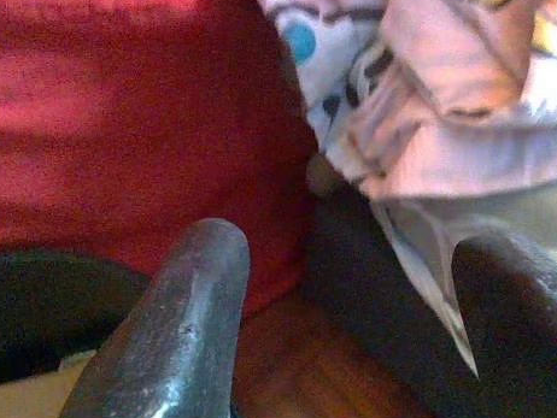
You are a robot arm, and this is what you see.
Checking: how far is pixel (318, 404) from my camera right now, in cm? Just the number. 60.0
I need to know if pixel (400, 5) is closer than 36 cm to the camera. Yes.
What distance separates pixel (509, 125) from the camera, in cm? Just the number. 25.2
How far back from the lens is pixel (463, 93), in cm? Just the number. 26.6
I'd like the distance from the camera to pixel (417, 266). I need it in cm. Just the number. 41.3
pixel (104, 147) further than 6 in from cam Yes.
